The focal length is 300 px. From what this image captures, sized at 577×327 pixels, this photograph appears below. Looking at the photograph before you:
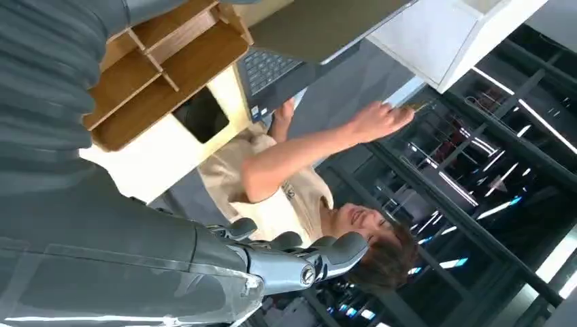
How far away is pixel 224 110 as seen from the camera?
2.009 feet

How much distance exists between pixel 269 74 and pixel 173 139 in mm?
239

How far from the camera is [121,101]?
307 mm

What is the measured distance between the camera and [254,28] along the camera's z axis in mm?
512

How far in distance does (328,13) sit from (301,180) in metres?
0.499

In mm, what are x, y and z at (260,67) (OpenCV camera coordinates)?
(-57, -197, 590)

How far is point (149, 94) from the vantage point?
341 millimetres

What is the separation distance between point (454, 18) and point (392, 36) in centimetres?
17.2

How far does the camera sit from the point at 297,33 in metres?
0.413

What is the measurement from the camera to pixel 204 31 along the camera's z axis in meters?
0.362

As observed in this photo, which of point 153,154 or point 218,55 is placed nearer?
point 218,55

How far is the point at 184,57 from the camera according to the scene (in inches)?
13.89

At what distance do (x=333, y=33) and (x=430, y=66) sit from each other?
0.452 m

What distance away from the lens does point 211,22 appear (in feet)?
1.177

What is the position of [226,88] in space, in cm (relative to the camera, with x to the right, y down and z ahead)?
(-12.1, -15.0, 57.5)

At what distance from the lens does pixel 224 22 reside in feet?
1.189

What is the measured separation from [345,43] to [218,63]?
0.490 ft

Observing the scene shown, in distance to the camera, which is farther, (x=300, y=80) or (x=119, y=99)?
(x=300, y=80)

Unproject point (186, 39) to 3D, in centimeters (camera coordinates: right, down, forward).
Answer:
(-12.4, -15.2, 35.2)

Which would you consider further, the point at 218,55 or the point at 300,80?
the point at 300,80

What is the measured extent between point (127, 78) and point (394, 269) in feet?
2.173
